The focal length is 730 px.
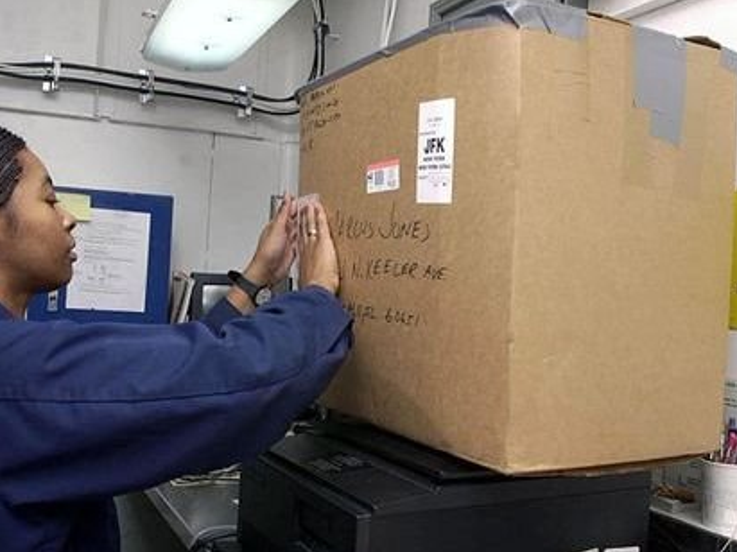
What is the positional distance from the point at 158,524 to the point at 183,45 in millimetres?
1576

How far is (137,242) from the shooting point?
2.58m

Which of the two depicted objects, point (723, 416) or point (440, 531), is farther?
point (723, 416)

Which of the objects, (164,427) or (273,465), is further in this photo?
(273,465)

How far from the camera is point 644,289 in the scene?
94 cm

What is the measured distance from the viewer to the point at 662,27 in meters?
1.45

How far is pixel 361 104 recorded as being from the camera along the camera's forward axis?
1063 millimetres

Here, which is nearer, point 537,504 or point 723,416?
point 537,504

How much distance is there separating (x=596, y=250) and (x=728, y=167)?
29 cm

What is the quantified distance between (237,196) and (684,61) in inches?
80.9

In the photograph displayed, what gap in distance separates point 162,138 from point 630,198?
2.11 m

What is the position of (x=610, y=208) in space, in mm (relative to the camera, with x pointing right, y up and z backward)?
(291, 81, -909)

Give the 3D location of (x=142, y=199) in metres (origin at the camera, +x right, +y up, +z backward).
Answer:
(-0.82, 0.28, -2.58)

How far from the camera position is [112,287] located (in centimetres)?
253

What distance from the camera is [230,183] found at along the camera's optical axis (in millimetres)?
2811

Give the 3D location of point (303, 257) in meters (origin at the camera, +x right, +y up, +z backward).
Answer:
(-0.10, 0.03, -1.14)

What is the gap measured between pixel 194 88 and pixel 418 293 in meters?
2.02

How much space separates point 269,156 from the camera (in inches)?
113

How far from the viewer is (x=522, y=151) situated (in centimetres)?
84

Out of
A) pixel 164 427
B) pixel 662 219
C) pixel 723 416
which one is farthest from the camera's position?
pixel 723 416

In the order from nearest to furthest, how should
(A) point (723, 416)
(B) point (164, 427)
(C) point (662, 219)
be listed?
(B) point (164, 427), (C) point (662, 219), (A) point (723, 416)

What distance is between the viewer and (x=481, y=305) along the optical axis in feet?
2.84

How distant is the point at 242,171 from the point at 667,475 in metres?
1.97
